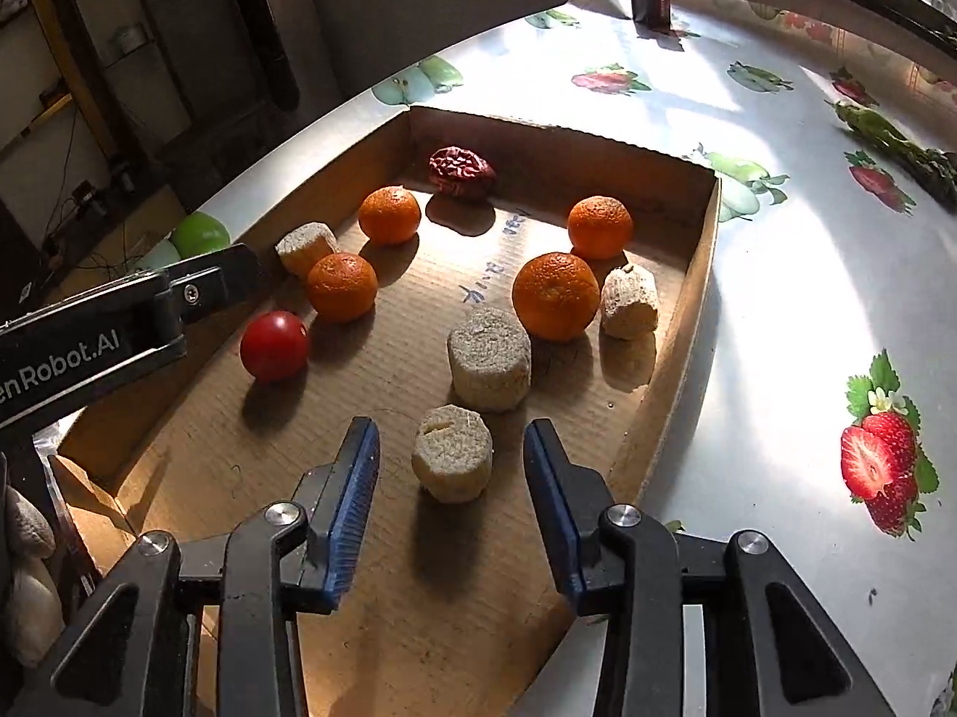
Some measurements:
To bring the camera into contact with one of the tan round chunk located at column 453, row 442 or the red date, which needs more travel?

the red date

In a depth map coloured red for near and blue for far, would the tan round chunk be redder than the red date?

yes

